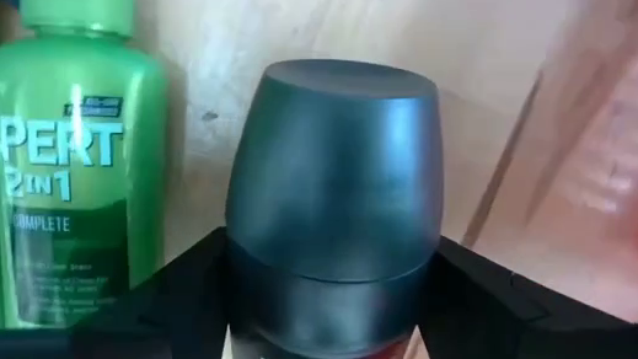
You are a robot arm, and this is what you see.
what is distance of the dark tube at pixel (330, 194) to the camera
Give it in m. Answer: 0.069 metres
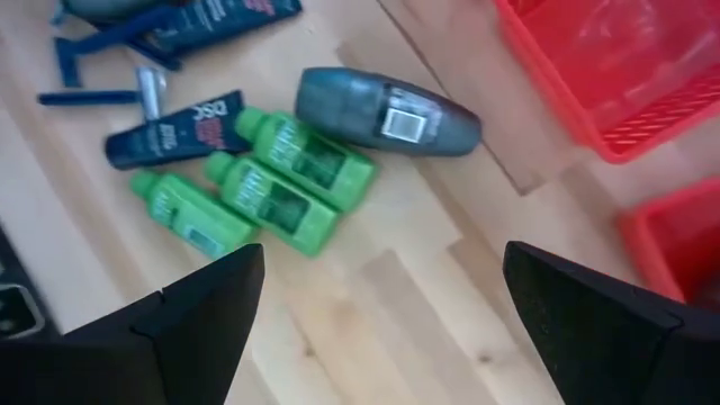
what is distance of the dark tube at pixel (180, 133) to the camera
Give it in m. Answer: 0.260 metres
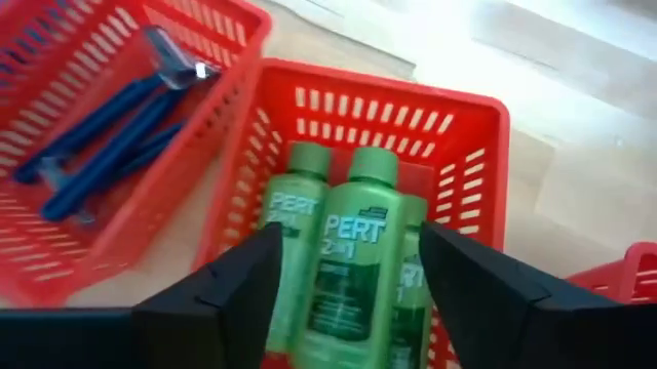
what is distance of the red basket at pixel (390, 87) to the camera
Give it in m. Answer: 0.146 metres
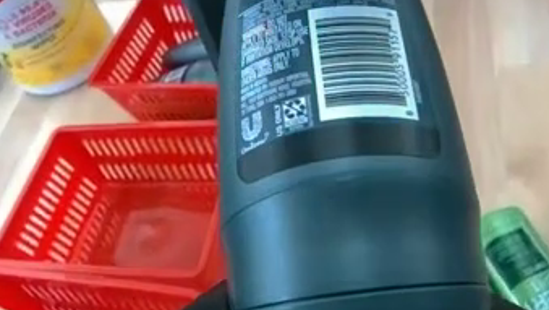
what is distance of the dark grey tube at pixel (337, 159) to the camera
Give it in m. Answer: 0.074 metres
